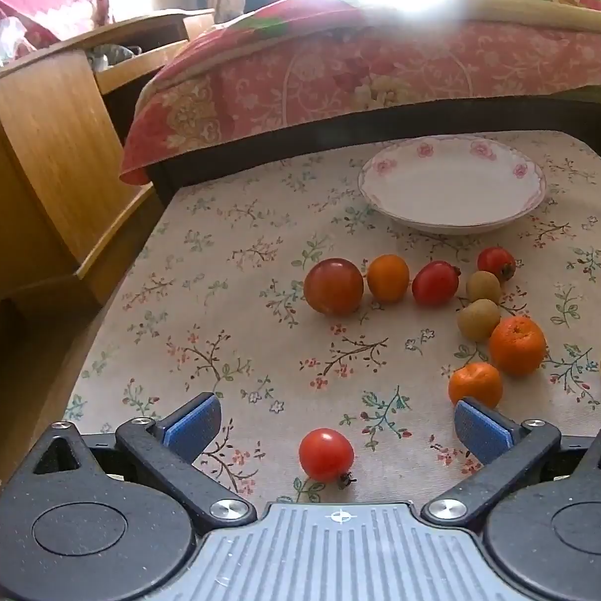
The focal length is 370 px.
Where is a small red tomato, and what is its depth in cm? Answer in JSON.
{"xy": [326, 453], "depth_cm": 18.2}
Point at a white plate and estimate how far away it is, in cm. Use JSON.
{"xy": [451, 184], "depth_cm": 35.6}
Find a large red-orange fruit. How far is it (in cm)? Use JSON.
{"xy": [333, 286], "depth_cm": 25.5}
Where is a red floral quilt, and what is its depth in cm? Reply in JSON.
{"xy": [342, 73], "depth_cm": 40.0}
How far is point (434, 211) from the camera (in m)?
0.33
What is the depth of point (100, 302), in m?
0.77
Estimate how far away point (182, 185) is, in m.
0.49
